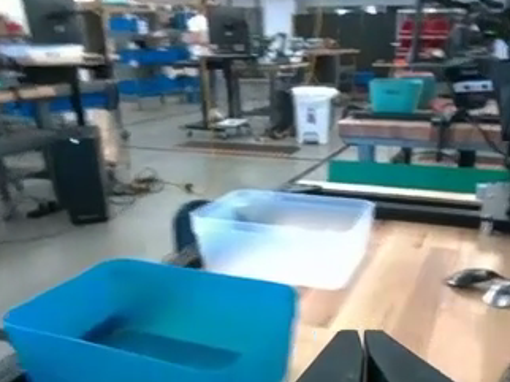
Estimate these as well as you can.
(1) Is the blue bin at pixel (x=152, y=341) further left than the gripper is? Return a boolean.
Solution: True
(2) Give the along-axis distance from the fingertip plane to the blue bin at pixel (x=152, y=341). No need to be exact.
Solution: Around 0.31 m
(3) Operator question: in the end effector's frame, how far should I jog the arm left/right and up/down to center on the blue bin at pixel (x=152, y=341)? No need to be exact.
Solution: Left by 0.16 m, down by 0.16 m
